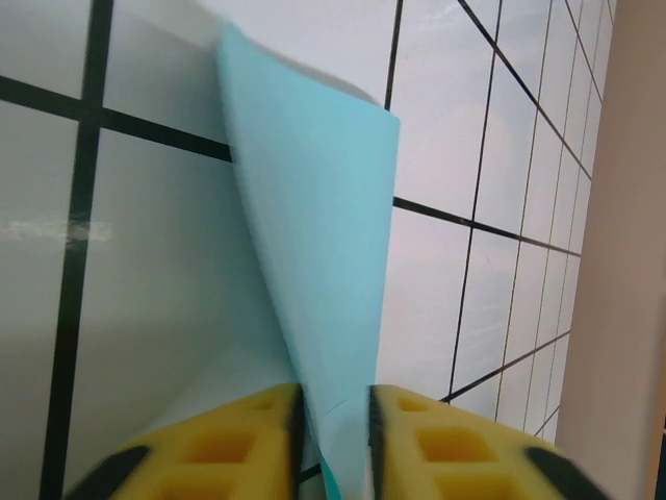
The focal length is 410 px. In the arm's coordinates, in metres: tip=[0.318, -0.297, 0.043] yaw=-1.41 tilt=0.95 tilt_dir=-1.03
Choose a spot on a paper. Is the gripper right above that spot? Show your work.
Paper: pixel (315, 148)
Where the gripper would land: (241, 364)
Gap right in the picture ≈ 0.028 m
Gap up in the picture ≈ 0.060 m
Picture right, in the arm's axes = (cos(yaw), sin(yaw)) = (cos(-1.41), sin(-1.41)) = (0.160, -0.987)
Picture up, in the arm's axes = (-sin(yaw), cos(yaw)) = (0.987, 0.160)
Move = gap right × picture right + gap up × picture up = 0.028 × (0.160, -0.987) + 0.060 × (0.987, 0.160) = (0.064, -0.018) m
New position = tip + move = (0.318, -0.297) + (0.064, -0.018) = (0.382, -0.315) m
Distance to move = √(0.064² + (-0.018)²) = 0.066 m
Lined up (within 0.02 m)? 0.066 ≥ 0.02, so no
